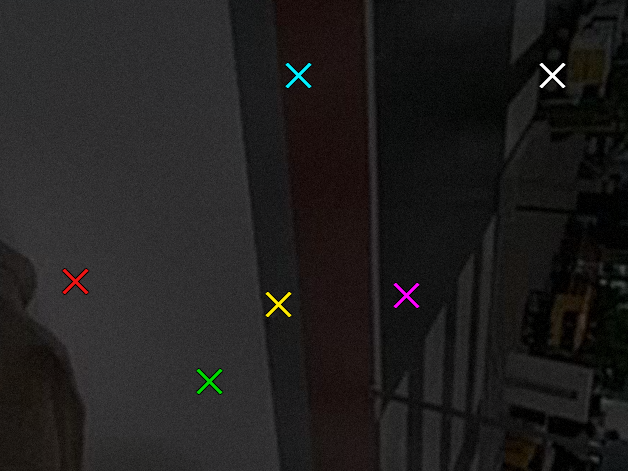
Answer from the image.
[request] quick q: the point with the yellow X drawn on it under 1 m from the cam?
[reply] No
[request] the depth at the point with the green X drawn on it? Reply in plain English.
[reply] The point with the green X drawn on it has a depth from the camera of 0.49 m.
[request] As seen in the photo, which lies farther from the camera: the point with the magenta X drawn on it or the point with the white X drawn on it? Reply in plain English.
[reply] Given the point with the magenta X drawn on it and the point with the white X drawn on it, the farther one from the lens is the point with the white X drawn on it.
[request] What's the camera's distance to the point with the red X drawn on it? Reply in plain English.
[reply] The camera sees the point with the red X drawn on it at a depth of 0.35 m.
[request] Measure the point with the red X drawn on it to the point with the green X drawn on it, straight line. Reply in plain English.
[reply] Measured point to point, the point with the red X drawn on it and the point with the green X drawn on it are 0.18 m apart.
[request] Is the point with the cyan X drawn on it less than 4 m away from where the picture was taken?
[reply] Yes
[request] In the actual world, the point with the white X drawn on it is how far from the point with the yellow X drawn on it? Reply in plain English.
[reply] The distance from the point with the white X drawn on it to the point with the yellow X drawn on it is 7.15 m.
